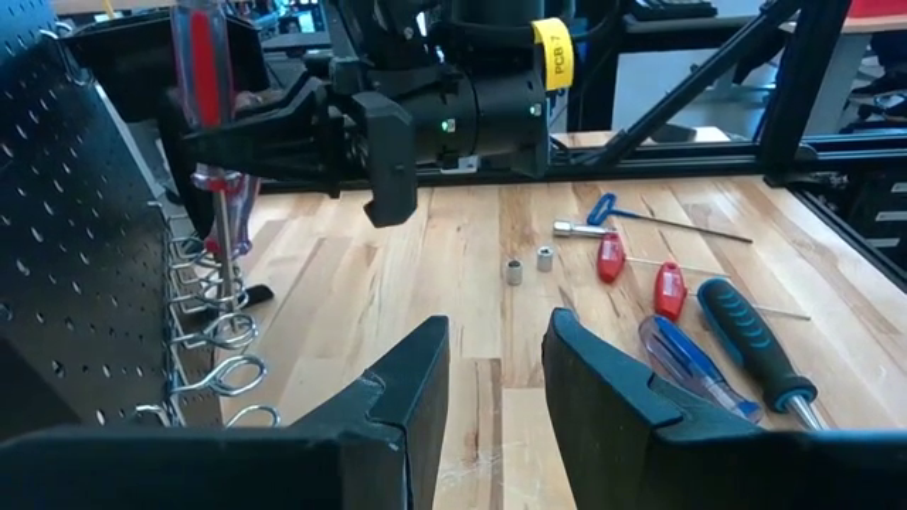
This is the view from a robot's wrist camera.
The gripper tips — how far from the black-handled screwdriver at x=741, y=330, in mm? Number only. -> 315
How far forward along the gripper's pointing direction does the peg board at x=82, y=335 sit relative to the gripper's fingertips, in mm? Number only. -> 53
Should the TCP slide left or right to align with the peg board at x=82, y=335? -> left
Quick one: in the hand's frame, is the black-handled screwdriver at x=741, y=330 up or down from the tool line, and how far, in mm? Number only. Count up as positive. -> -113
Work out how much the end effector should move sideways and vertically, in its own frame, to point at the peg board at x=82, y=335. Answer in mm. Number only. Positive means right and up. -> -150, -29
